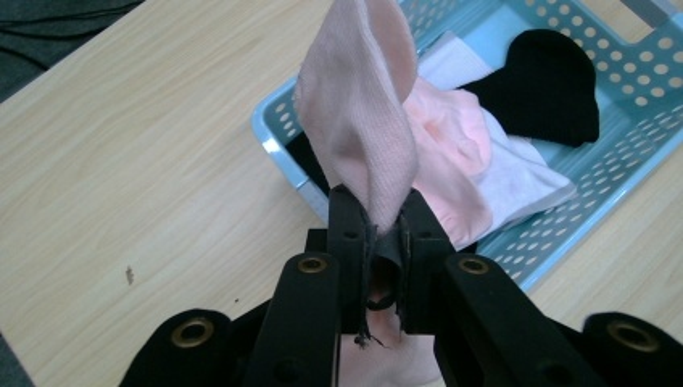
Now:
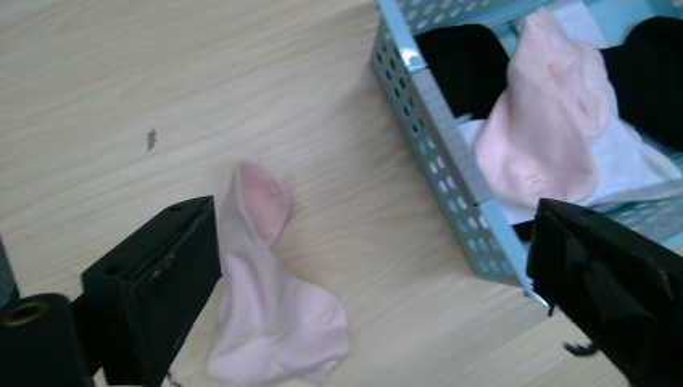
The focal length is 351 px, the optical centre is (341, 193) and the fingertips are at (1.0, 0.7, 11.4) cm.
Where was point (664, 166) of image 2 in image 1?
[551, 179]
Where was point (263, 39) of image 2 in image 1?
[195, 162]
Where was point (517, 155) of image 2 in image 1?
[430, 199]
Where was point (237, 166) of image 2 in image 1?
[201, 278]
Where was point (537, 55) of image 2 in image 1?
[412, 120]
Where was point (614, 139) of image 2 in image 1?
[504, 165]
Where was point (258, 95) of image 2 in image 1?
[203, 212]
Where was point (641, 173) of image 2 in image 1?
[535, 187]
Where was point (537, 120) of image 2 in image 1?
[431, 172]
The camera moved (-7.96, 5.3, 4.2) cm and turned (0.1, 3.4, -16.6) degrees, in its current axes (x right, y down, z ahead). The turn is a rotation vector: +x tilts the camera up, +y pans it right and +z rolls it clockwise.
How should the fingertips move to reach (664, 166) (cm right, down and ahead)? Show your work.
Match in image 1: (551, 179)
Lens distortion: small
With the camera's turn undone = (551, 179) rotated by (-0.1, -3.4, 16.6) degrees = (519, 236)
Parallax in x = 519 - 664 = -145 px
Pixels from centre = 519 - 341 = 178 px
Depth = (focal length × move right - pixels from centre × move ahead) / parallax = (351 × (-7.96) - 178 × 4.2) / (-145) = (-2793.96 - 747.6) / (-145) = -3541.56 / (-145) = 24.4 cm
Right of the camera ≈ 22.7 cm
Down from the camera ≈ -1.9 cm
From the fingertips = (right, down, depth) - fingertips = (22.7, -1.9, 24.4) - (1.0, 0.7, 11.4) = (21.7, -2.6, 13.0) cm
If I closed now, would that point be between the fingertips? no
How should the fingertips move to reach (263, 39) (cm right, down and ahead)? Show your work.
Match in image 1: (195, 162)
Lens distortion: small
With the camera's turn undone = (195, 162) rotated by (-0.1, -3.4, 16.6) degrees = (186, 117)
Parallax in y = 117 - 39 = 78 px
Pixels from centre = 117 - 193 = -76 px
Depth = (focal length × move down - pixels from centre × move ahead) / parallax = (351 × 5.3 - (-76) × 4.2) / 78 = (1860.3 - (-319.2)) / 78 = 2179.5 / 78 = 27.9 cm
Right of the camera = (x - centre x) × depth / focal length = (263 - 341) × 27.9 / 351 = -6.2 cm
Down from the camera = (y - centre y) × depth / focal length = (39 - 193) × 27.9 / 351 = -12.2 cm
From the fingertips = (right, down, depth) - fingertips = (-6.2, -12.2, 27.9) - (1.0, 0.7, 11.4) = (-7.2, -12.9, 16.5) cm
If I closed now, would that point be between the fingertips? no
